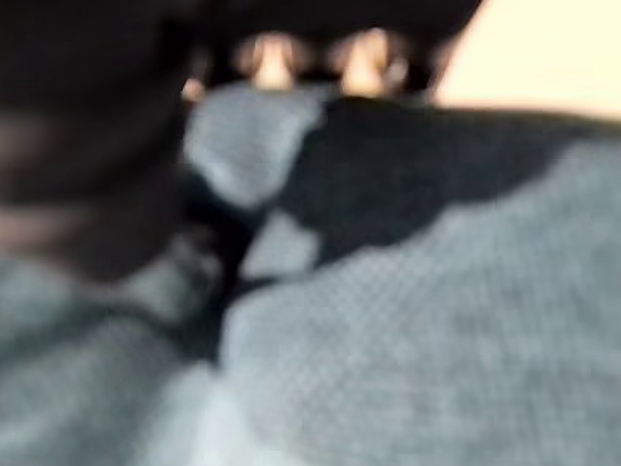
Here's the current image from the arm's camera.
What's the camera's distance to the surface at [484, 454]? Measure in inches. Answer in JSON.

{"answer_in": 2.7}

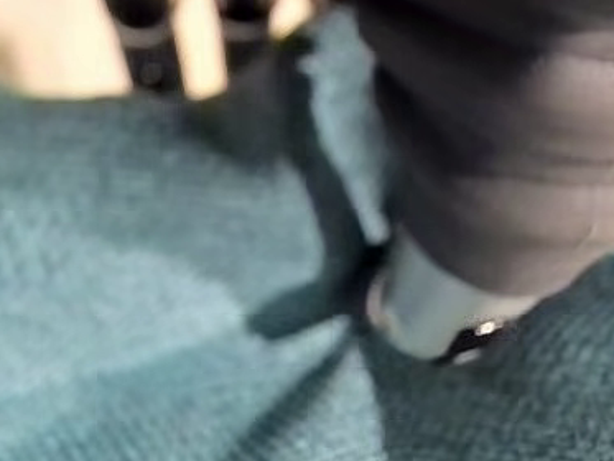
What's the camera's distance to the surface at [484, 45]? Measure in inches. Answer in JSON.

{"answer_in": 2.3}

